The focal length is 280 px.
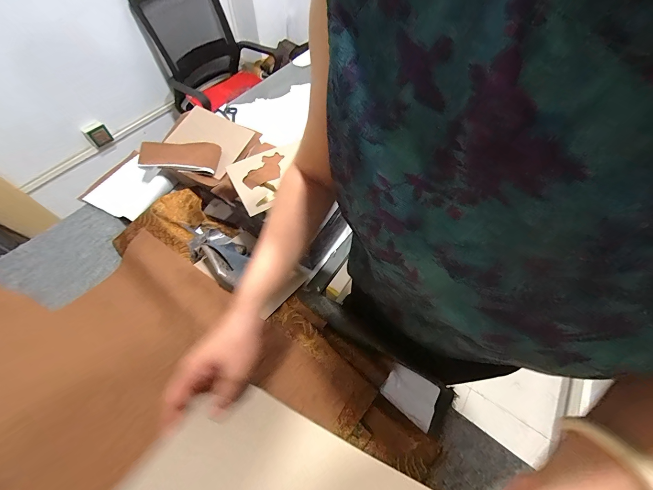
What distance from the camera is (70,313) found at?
611 millimetres

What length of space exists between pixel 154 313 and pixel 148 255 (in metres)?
0.140

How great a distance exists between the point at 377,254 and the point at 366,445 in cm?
38.3

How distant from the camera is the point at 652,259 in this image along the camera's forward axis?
0.136 metres

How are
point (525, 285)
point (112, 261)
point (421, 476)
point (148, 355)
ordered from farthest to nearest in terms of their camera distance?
point (112, 261) → point (148, 355) → point (421, 476) → point (525, 285)

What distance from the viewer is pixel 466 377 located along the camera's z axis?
55.8cm

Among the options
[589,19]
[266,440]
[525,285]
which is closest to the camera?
[589,19]

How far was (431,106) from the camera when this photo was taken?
0.180 meters

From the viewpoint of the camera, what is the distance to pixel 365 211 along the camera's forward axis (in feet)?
0.818

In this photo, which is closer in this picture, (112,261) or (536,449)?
(112,261)

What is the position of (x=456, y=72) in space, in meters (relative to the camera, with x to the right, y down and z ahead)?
(0.074, -0.099, 0.162)

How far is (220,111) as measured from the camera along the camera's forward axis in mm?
1099

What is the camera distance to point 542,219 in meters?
0.157

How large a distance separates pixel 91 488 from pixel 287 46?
2641 mm

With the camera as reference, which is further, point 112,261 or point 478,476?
point 112,261

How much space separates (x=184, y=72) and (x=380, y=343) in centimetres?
228.0

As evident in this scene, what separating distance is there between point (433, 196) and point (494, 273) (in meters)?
0.068

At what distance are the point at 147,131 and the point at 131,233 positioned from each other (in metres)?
1.724

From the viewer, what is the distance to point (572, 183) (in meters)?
0.140

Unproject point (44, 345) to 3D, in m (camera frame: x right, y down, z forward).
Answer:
(-0.552, 0.197, 0.552)

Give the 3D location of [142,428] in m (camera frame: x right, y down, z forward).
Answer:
(-0.319, 0.317, 0.489)

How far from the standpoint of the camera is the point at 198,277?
61.1 centimetres
